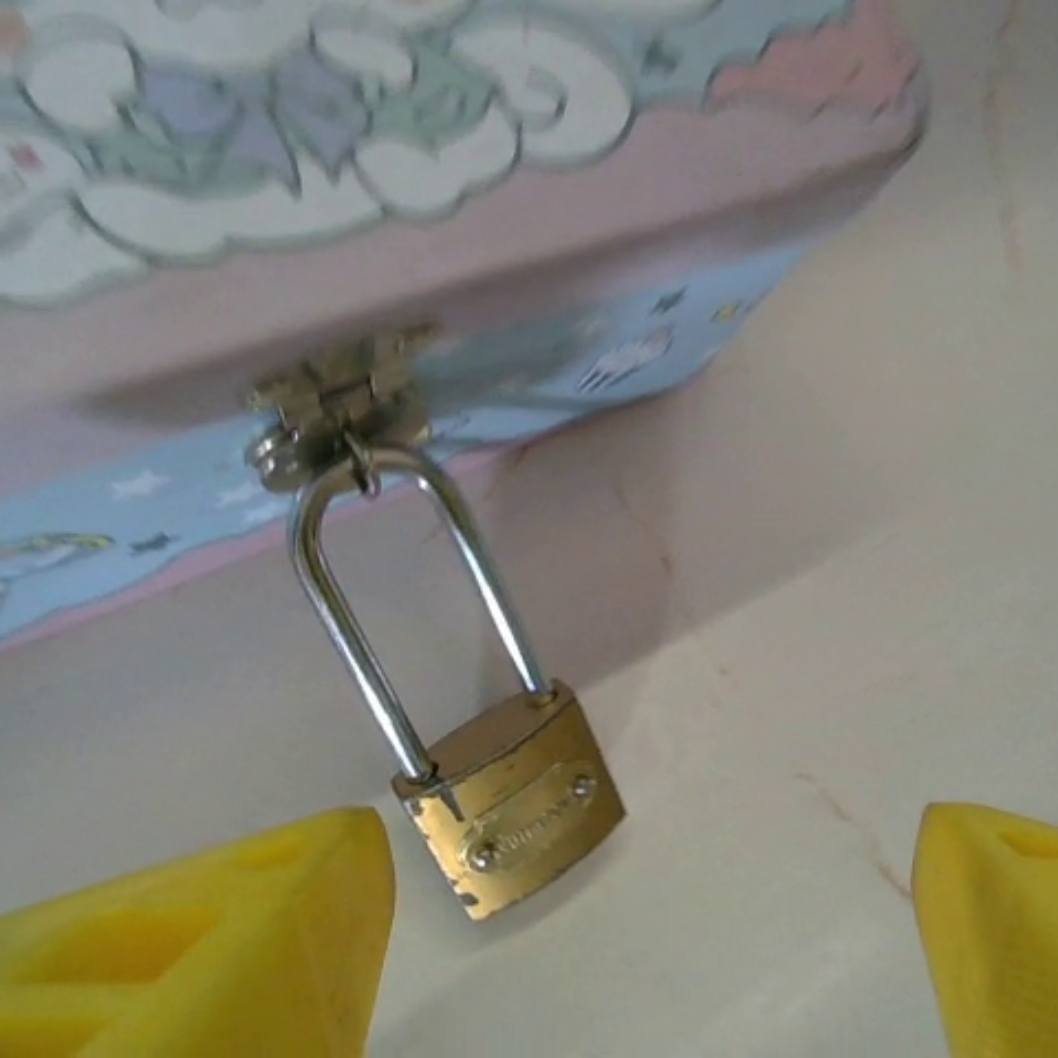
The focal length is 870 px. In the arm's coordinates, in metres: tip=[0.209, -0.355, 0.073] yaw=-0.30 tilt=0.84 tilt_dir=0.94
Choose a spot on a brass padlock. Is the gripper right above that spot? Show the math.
Brass padlock: at (512, 799)
Going straight down, the gripper lands at: (556, 843)
Error right in the picture ≈ -0.008 m
Error up in the picture ≈ 0.006 m
Picture right, in the arm's axes = (cos(yaw), sin(yaw)) = (cos(-0.30), sin(-0.30)) = (0.955, -0.296)
Picture up, in the arm's axes = (-sin(yaw), cos(yaw)) = (0.296, 0.955)
Move = error right × picture right + error up × picture up = -0.008 × (0.955, -0.296) + 0.006 × (0.296, 0.955) = (-0.006, 0.008) m
Target = tip + move = (0.209, -0.355) + (-0.006, 0.008) = (0.203, -0.347) m
Distance to move = √((-0.006)² + 0.008²) = 0.010 m
Lined up (within 0.02 m)? 0.010 < 0.02, so yes
